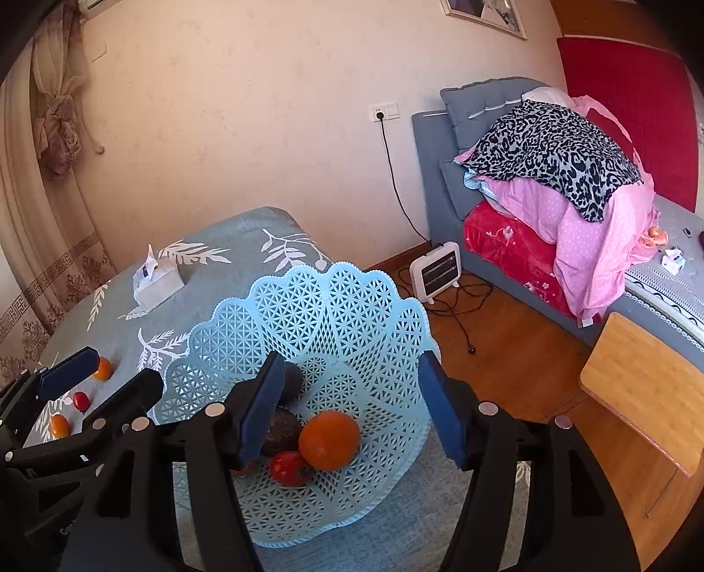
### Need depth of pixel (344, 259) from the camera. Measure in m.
1.500 m

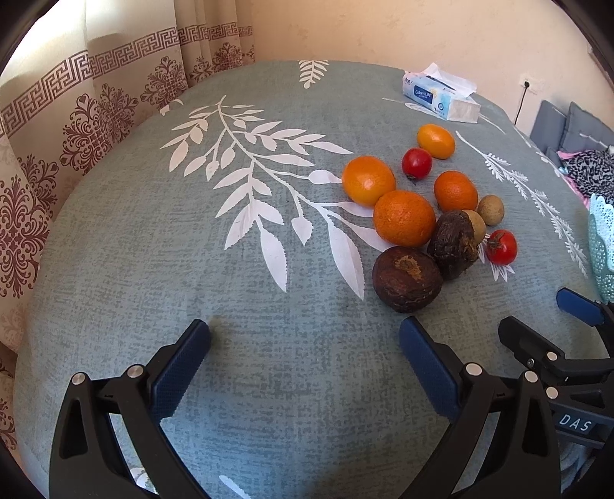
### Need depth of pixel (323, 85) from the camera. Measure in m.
0.336 m

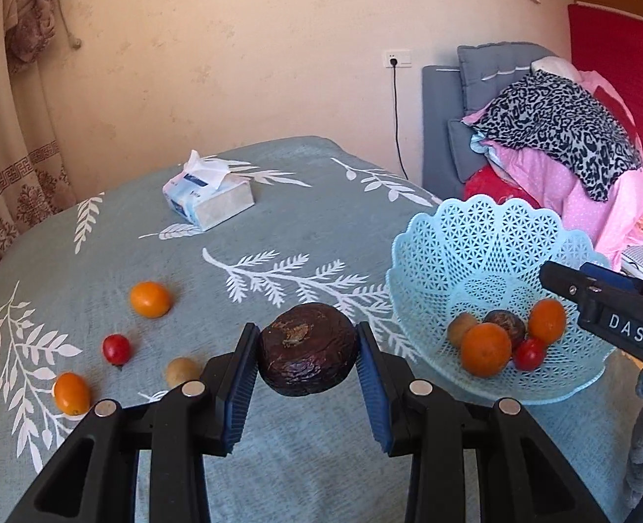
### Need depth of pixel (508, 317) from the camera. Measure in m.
0.209 m

